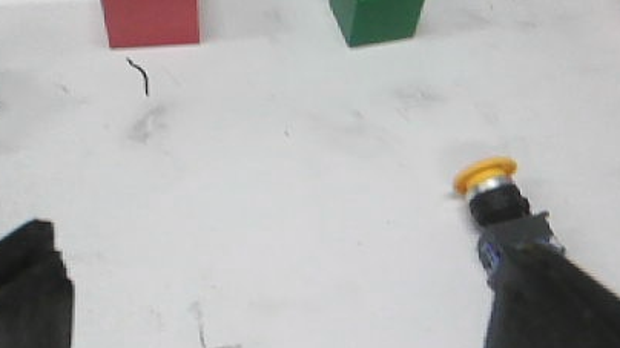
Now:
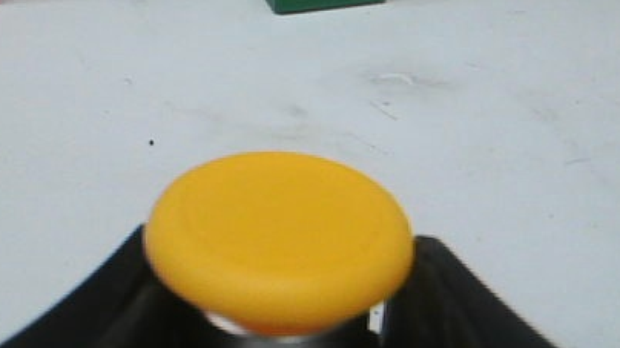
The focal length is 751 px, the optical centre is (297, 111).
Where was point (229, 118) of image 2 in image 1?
[324, 120]
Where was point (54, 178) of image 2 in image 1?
[244, 153]
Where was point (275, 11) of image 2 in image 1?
[348, 45]
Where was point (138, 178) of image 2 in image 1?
[282, 154]
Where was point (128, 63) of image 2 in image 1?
[271, 84]
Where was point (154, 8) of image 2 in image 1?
[282, 44]
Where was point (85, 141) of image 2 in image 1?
[255, 132]
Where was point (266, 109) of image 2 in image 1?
[342, 114]
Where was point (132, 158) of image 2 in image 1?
[278, 143]
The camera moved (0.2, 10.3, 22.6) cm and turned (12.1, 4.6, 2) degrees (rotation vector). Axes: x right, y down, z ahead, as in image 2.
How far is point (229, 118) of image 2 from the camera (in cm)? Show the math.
Match in image 1: (324, 120)
Lens distortion: small
With the camera's turn undone = (324, 120) rotated by (-12.1, -4.6, -2) degrees = (267, 282)
Parallax in y = 282 - 118 = 164 px
Pixels from centre = 282 - 111 = 171 px
Depth = (focal length * move down - pixels from centre * move ahead) / parallax = (751 * 10.3 - 171 * 22.6) / 164 = (7735.3 - 3864.6) / 164 = 3870.7 / 164 = 23.6 cm
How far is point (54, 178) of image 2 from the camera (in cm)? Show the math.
Match in image 1: (244, 153)
Lens distortion: small
With the camera's turn undone = (244, 153) rotated by (-12.1, -4.6, -2) degrees = (184, 321)
Parallax in y = 321 - 178 = 143 px
Pixels from centre = 321 - 111 = 210 px
Depth = (focal length * move down - pixels from centre * move ahead) / parallax = (751 * 10.3 - 210 * 22.6) / 143 = (7735.3 - 4746) / 143 = 2989.3 / 143 = 20.9 cm
